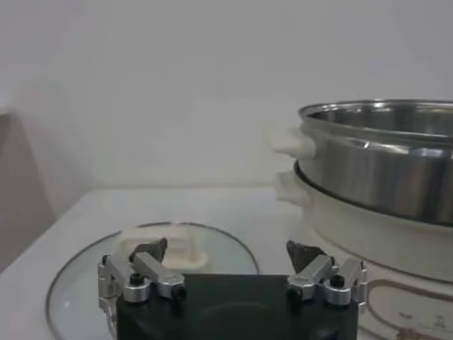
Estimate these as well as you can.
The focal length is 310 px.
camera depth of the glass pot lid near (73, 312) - 15.2 inches
